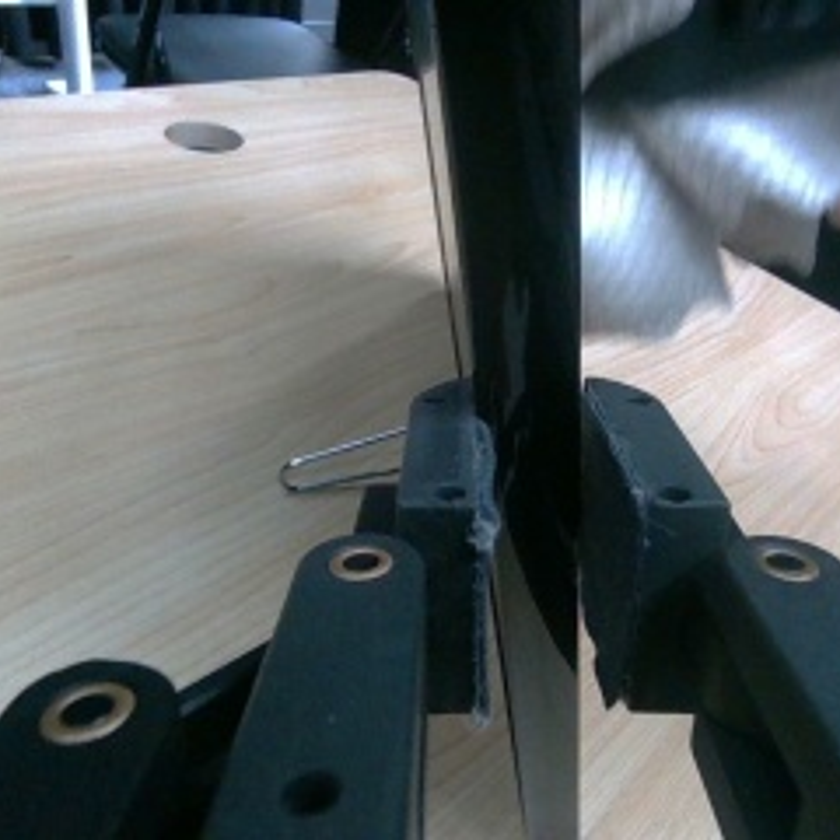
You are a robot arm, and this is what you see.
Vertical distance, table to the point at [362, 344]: 0.0 in
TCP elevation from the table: 5.2 in
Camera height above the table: 8.2 in
